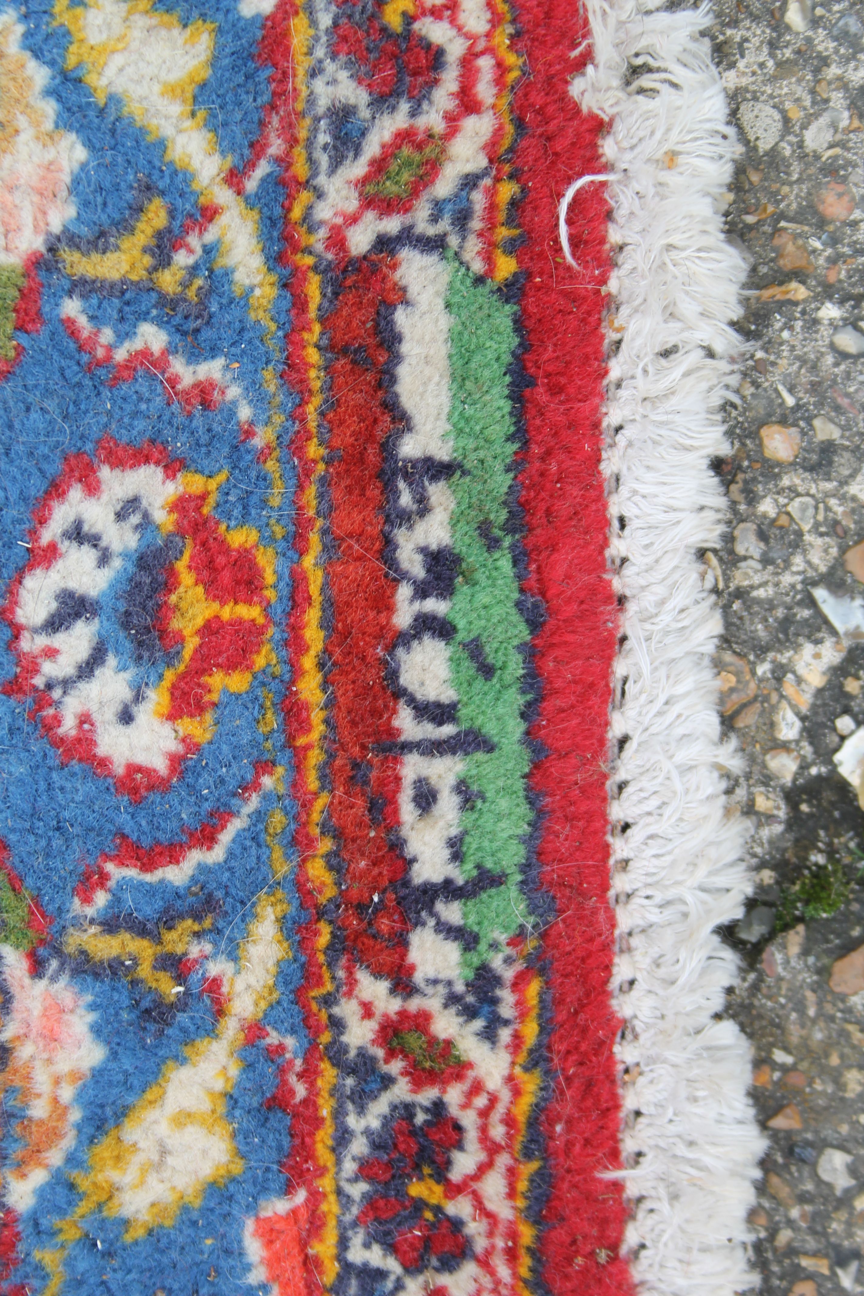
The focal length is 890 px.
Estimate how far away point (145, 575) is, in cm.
24.5
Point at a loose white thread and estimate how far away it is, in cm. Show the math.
Pixel: (566, 205)
Edges: (564, 254), (589, 175)
Size in pixels = √((589 − 564)² + (254 − 175)²) = 83 px
True size ≈ 2.2 cm
Distance from the camera = focal length × true size ÷ size in pixels = 890 × 2.2 ÷ 83 = 23.6 cm
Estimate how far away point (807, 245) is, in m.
0.235
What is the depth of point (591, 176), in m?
0.234
